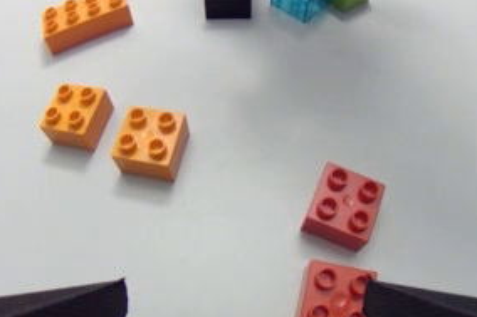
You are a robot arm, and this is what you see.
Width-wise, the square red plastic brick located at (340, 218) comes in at 31 mm.
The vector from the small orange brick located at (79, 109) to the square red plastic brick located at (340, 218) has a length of 145 mm.
